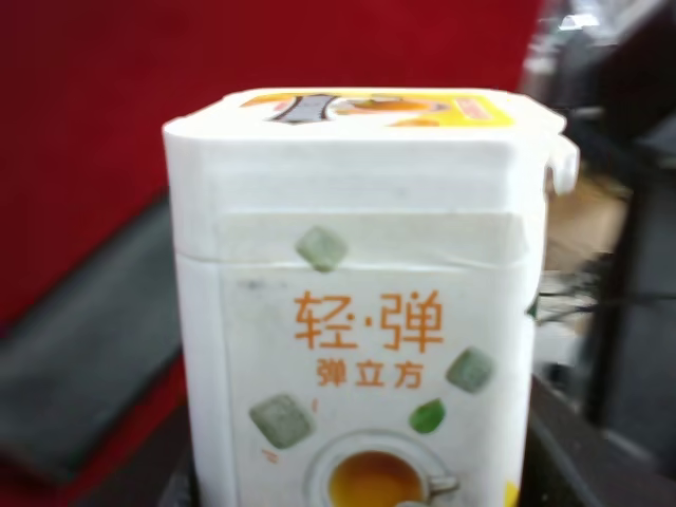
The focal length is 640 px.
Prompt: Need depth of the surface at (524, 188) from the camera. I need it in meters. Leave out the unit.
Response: 0.068

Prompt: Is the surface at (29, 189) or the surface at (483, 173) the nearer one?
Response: surface at (483, 173)

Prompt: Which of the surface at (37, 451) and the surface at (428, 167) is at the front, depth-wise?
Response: surface at (428, 167)

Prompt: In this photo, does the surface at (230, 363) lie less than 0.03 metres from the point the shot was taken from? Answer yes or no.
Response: no

